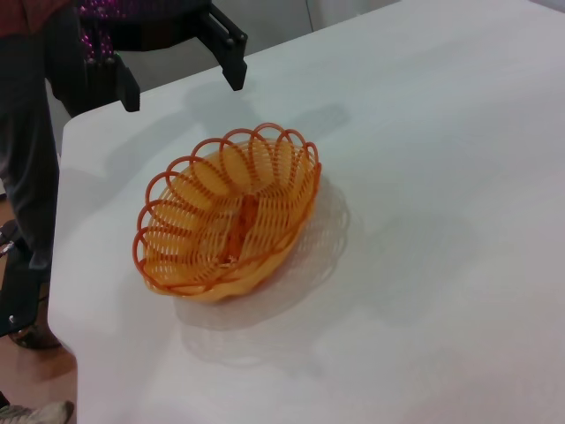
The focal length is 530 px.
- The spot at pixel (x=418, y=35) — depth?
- 0.683 metres
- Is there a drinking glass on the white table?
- No, there is no drinking glass on the table.
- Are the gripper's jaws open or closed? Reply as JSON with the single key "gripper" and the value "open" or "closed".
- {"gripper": "open"}
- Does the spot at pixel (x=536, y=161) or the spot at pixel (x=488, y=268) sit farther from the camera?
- the spot at pixel (x=536, y=161)
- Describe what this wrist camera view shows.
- A yellow woven basket with an orange looped rim sits on a glossy white table. The dark jaws of a gripper reach in from the top left. Beyond the table's left edge, there is dark clothing and part of a shoe near the floor.
